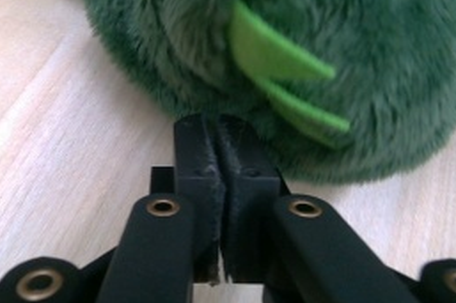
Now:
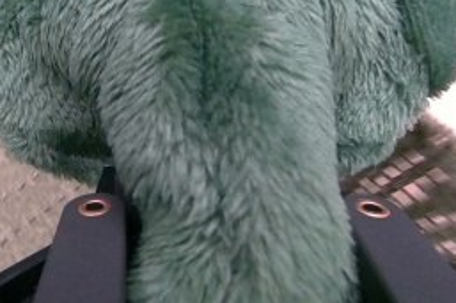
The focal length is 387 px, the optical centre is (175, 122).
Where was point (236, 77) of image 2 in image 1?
moved
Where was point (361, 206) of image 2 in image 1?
on the gripper
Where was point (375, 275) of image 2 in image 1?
on the gripper
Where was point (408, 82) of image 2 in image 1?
moved
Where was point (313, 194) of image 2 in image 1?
moved
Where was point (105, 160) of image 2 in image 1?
on the gripper
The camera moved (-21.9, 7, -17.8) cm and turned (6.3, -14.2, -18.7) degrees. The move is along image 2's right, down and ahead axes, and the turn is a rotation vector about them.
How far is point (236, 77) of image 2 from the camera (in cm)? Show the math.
Same point in image 1: it moved, so can't triangulate
Estimated depth ≈ 6.8 cm
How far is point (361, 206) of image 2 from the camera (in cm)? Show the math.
Same point in image 1: it moves with the camera, so can't triangulate
Estimated depth ≈ 7.7 cm
